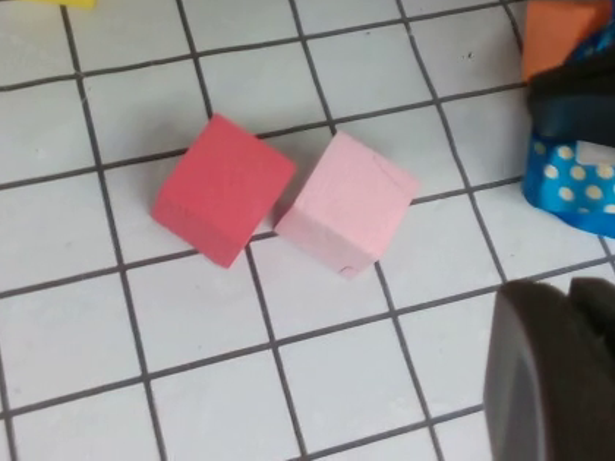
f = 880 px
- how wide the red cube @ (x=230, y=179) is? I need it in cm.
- 3.5 cm
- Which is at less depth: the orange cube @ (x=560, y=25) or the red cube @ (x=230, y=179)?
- the red cube
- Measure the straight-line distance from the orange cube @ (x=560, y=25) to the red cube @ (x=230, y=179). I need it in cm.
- 16.7 cm
